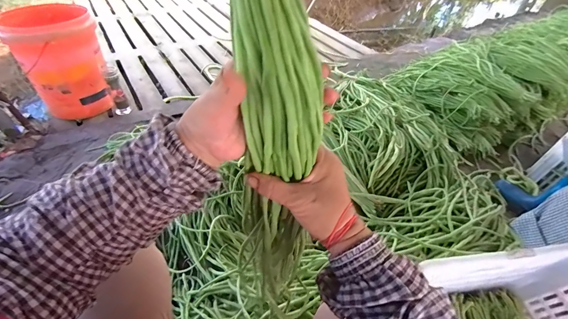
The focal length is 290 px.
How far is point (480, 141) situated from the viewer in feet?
3.912

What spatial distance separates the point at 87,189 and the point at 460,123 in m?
1.341

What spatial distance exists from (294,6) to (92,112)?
1260mm

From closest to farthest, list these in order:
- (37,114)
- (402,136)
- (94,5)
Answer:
(402,136)
(37,114)
(94,5)

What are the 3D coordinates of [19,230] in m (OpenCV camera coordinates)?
(-0.226, 0.061, 0.240)

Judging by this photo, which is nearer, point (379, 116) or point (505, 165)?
point (379, 116)

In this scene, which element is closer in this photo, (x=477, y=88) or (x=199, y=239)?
(x=199, y=239)

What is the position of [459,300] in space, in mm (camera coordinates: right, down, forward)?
(393, 317, 654)

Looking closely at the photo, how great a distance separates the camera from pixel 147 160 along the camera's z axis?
254 millimetres

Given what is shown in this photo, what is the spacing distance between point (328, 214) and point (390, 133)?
690 millimetres

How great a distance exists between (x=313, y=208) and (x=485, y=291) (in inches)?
27.04

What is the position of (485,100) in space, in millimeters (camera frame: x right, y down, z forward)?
(816, -237, 1202)

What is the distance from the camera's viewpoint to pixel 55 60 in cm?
100.7

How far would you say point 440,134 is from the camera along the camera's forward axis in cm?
91.0

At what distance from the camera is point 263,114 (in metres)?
0.240

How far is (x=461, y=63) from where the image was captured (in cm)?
136.8

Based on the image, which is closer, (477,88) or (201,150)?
(201,150)

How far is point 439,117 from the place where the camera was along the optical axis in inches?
49.79

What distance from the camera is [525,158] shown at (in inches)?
52.01

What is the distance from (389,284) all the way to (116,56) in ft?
6.174

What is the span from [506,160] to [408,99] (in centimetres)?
44.6

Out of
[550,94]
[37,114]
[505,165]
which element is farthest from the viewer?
[37,114]

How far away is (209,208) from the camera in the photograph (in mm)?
790
